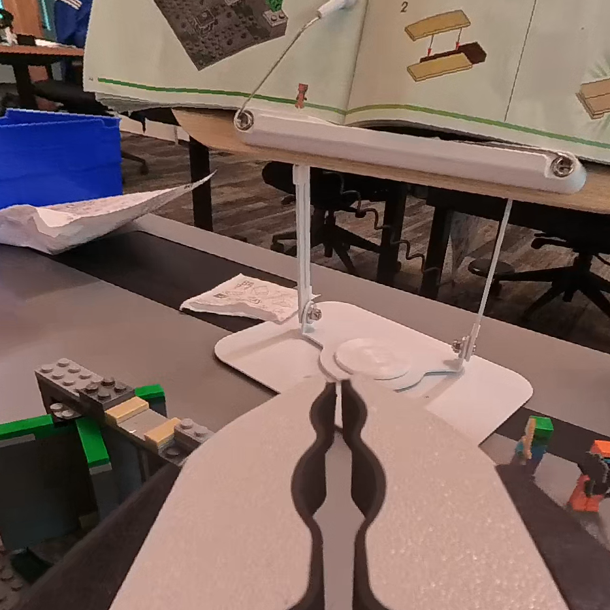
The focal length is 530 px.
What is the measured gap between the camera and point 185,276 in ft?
1.922

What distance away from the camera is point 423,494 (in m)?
0.083

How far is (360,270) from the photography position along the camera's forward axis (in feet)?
8.976

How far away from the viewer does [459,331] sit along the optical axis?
1.646ft

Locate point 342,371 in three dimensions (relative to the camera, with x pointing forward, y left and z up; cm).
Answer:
(40.2, -3.0, -5.5)

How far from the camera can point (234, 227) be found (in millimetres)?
3275

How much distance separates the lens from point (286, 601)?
0.210 feet

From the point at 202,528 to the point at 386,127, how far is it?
0.302 metres

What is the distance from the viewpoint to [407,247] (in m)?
3.022

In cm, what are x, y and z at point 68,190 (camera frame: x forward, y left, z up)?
(70.6, 28.4, 12.6)

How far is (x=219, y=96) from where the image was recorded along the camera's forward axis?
1.229 feet

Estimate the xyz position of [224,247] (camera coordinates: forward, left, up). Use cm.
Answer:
(68.9, 9.6, 6.1)

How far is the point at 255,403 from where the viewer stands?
0.373 meters

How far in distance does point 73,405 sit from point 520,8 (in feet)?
0.995
